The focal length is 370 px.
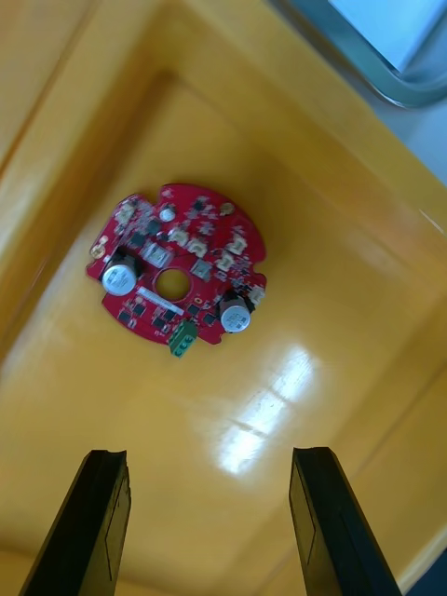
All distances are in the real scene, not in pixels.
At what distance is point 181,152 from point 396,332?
181mm

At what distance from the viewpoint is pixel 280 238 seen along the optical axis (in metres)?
0.209

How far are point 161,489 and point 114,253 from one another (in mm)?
167

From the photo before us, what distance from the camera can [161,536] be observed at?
0.853 ft

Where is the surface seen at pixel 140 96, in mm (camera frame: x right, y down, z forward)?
(-35, -91, 172)

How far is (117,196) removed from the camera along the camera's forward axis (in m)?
0.184

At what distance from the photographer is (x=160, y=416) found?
22.9 centimetres

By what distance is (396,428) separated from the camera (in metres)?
0.270

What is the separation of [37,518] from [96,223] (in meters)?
0.196

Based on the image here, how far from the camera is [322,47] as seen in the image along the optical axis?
7.12 inches

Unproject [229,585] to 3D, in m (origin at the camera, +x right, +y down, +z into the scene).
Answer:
(0.012, 0.237, 0.289)

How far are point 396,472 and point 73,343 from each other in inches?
9.35

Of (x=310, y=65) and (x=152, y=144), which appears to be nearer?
(x=310, y=65)

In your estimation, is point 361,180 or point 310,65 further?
point 361,180

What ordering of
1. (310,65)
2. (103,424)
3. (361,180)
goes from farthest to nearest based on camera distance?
(103,424), (361,180), (310,65)

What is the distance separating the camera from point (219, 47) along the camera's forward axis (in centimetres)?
13.2

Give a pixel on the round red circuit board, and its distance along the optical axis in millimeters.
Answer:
[177, 271], 195 millimeters

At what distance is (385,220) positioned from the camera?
20.3cm
